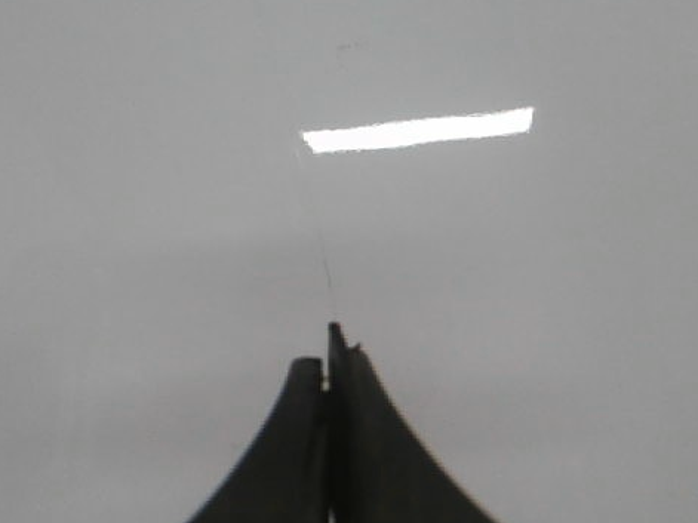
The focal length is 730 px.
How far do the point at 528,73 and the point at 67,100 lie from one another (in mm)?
202

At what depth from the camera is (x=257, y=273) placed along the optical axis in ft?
1.040

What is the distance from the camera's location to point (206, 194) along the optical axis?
0.317m

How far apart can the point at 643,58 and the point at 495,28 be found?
63mm

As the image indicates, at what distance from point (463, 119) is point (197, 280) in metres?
0.135

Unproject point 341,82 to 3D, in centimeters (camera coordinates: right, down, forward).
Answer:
(-0.3, -7.8, 31.4)

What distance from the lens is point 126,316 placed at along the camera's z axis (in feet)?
1.050

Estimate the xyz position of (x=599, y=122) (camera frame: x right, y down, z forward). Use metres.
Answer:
(0.105, -0.059, 0.310)

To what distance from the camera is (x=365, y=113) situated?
31.3 cm

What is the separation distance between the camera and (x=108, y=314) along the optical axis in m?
0.320

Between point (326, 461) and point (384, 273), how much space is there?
22.8 cm

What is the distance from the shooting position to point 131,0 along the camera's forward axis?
316 millimetres

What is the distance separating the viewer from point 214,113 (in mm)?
316

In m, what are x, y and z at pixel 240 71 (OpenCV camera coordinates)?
(-0.048, -0.083, 0.315)

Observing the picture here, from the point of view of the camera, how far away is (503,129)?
31.2 cm

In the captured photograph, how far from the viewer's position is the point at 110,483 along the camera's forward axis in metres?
0.331

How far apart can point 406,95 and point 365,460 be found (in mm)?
248

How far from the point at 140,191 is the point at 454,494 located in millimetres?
267
